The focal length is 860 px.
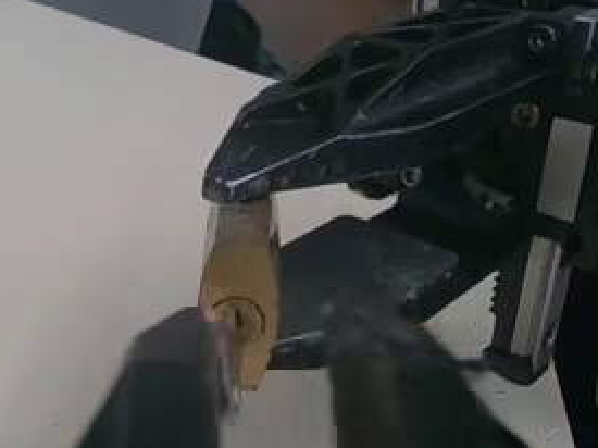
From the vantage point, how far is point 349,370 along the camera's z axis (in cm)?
8.4

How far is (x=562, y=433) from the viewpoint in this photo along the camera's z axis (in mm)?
342

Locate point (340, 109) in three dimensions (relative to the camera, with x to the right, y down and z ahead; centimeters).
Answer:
(0.6, -1.6, 12.2)

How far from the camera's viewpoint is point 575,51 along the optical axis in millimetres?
152

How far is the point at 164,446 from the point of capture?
0.071 metres

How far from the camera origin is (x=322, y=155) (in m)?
0.118

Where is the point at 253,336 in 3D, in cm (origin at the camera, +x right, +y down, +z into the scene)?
(-0.6, 1.4, 10.8)

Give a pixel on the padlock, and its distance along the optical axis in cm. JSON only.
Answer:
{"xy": [238, 299], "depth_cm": 10.7}

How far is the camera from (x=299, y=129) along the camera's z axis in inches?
4.69

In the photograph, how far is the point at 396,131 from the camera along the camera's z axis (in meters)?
0.127

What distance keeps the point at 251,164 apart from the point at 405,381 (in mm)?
42

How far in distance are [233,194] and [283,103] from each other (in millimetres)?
18

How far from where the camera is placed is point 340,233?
6.45 inches

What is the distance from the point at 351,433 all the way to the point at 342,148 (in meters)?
0.051
